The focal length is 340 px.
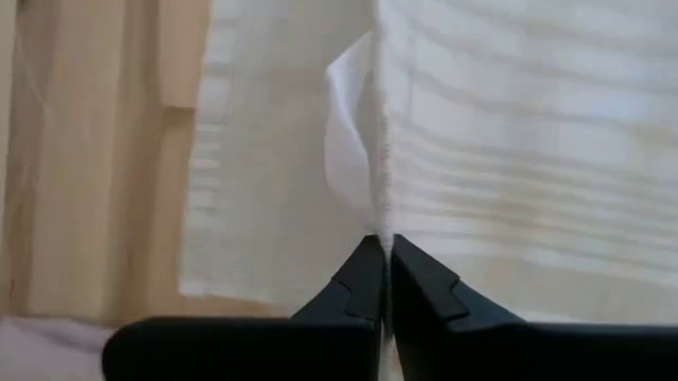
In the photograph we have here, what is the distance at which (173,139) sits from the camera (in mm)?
156

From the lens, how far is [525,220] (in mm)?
168

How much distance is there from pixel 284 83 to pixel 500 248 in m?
0.131

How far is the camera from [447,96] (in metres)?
0.163

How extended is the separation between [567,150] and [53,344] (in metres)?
0.261

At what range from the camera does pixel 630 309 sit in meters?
0.174

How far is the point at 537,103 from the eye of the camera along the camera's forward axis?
166mm

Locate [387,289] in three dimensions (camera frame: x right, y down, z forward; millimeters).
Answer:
(11, 24, 87)

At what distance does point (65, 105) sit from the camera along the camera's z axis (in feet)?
0.500

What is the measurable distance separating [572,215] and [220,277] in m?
0.175

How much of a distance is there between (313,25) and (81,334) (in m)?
0.179

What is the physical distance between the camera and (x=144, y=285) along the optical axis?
15.8cm

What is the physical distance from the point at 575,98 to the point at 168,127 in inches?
7.68

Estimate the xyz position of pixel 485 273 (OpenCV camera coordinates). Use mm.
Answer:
(71, 39, 168)

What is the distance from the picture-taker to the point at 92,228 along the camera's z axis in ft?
0.509

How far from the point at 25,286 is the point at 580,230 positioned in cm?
26.5

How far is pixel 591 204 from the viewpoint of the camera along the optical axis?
17.0 cm

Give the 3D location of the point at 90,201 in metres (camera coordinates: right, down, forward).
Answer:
(-0.114, 0.003, 0.155)
